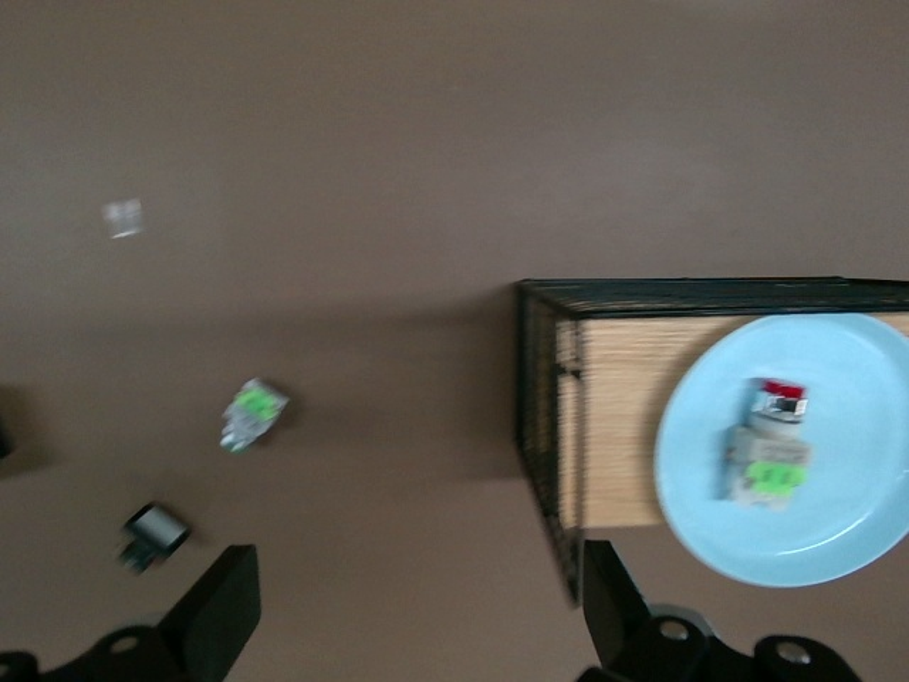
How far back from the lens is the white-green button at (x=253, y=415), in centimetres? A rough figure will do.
About 49 cm from the camera.
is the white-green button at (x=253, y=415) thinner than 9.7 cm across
Yes
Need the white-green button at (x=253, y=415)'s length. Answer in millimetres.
close to 71 mm
